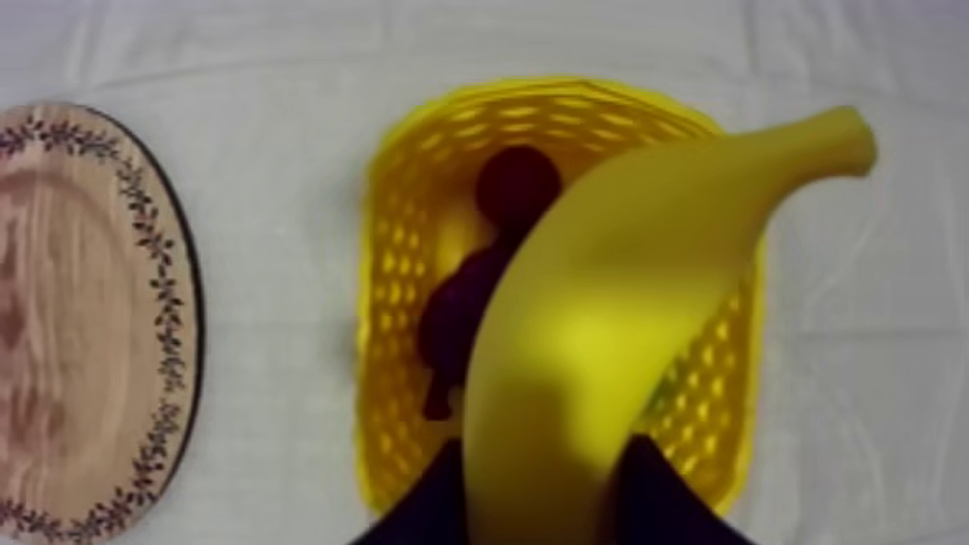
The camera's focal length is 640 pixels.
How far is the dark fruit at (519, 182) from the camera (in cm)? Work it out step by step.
Physical span ≈ 4.4 cm
Edge pixels: (489, 218), (543, 154)
Apparent span = √((543 - 489)² + (218 - 154)²) = 84 px
Distance = focal length × physical span / apparent span = 640 × 4.4 / 84 = 33.5 cm
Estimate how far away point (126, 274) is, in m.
0.328
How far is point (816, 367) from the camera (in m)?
0.403
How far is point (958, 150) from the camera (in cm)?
41.6
